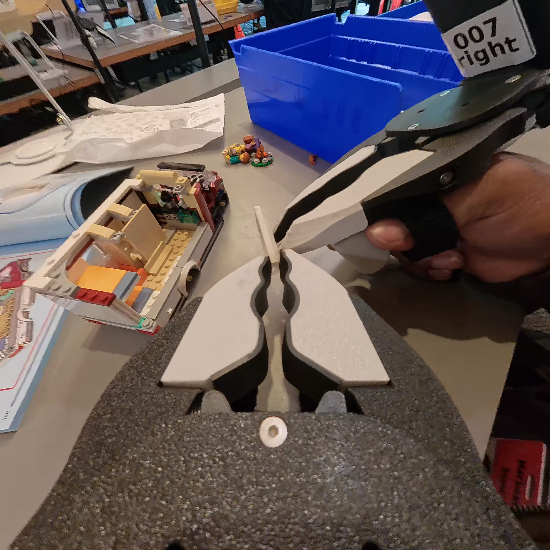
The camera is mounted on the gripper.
Please tell me the depth of the open instruction booklet near (27, 342) as seen from the camera. Measure in millimeters. No need to be exact. Answer in a sentence. From the viewpoint of this photo, the open instruction booklet near (27, 342) is 191mm away.
how far apart the surface at (512, 302) and the open instruction booklet near (27, 342)
Measure in millimeters. No need to be exact. Answer in a sentence. The straight-line distance between the surface at (512, 302) and the open instruction booklet near (27, 342) is 396mm.
What's the camera's distance to the blue bin near (312, 98)? Measure in millimeters. No need to be exact. Answer in a sentence. Measured from the camera, the blue bin near (312, 98) is 271mm away.
Depth difference? the surface at (15, 257) vs. the surface at (177, 300). Measure in millimeters. No need to be exact. Answer in a sentence. Taking the surface at (177, 300) as the reference, the surface at (15, 257) is farther away by 53mm.
Any idea how far the surface at (251, 398) is from the blue bin near (312, 98)? Measure in millimeters. No need to be exact. Answer in a sentence. The real-world distance between the surface at (251, 398) and the blue bin near (312, 98) is approximately 318mm.
